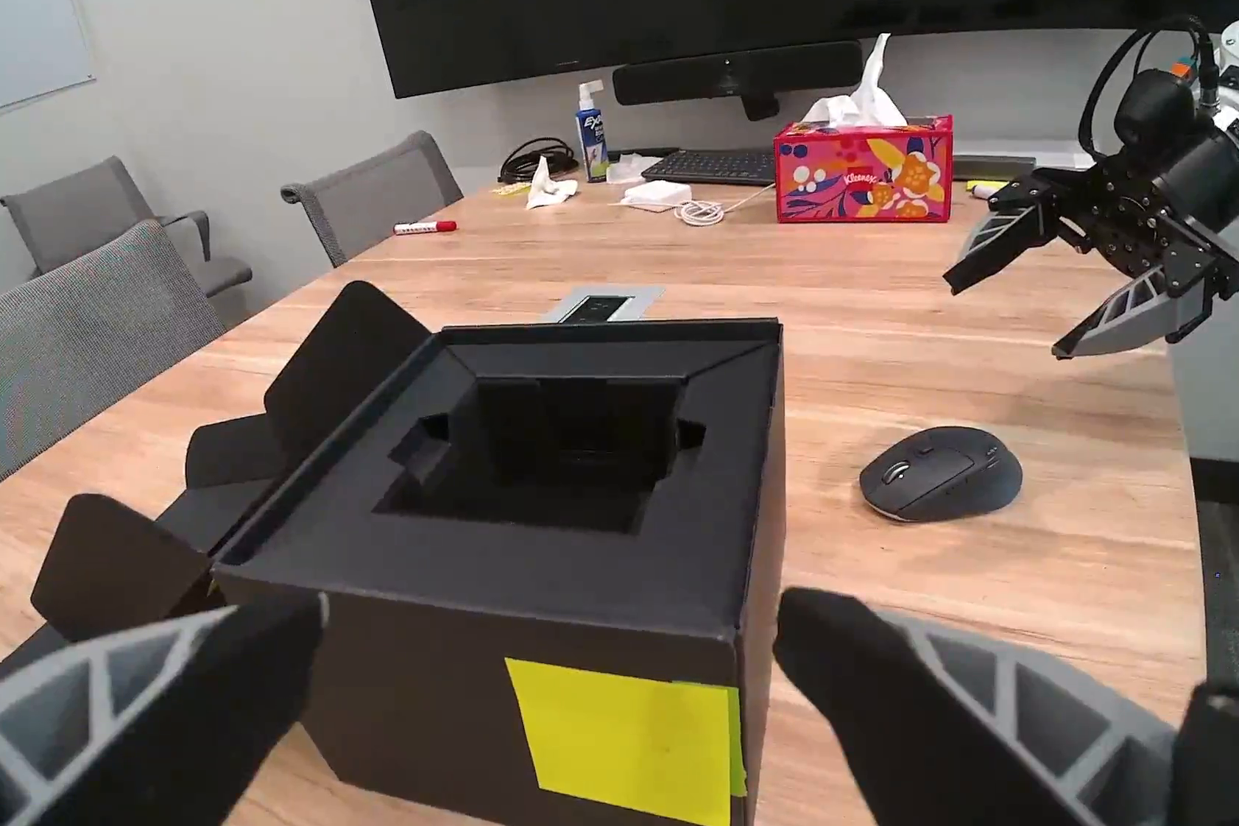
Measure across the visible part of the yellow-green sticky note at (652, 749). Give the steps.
True span: about 8.0 cm
Endpoints: (524, 732), (742, 761)
Apparent span = sqrt((742 - 524)^2 + (761 - 732)^2) = 220 px
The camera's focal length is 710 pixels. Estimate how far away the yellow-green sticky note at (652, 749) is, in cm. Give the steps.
Depth = focal length * true span / apparent span = 710 * 8.0 / 220 = 25.8 cm
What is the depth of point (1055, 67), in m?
1.089
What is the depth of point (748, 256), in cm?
89.5
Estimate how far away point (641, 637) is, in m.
0.219
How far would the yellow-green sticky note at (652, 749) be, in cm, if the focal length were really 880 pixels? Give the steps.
Depth = focal length * true span / apparent span = 880 * 8.0 / 220 = 32.0 cm
